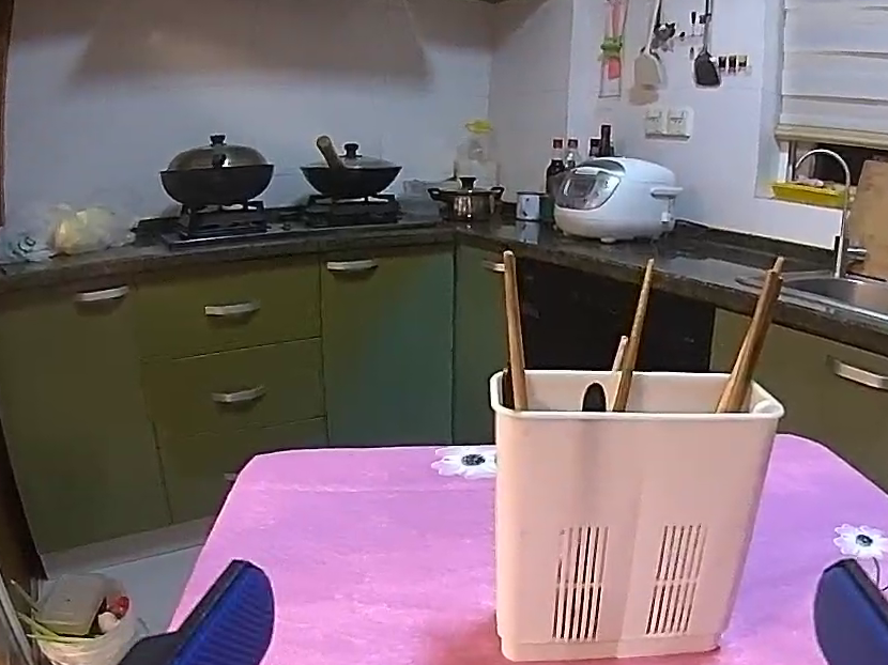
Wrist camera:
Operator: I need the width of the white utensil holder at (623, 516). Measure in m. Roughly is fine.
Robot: 0.13 m
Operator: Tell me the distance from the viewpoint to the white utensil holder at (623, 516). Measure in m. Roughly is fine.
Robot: 0.32 m
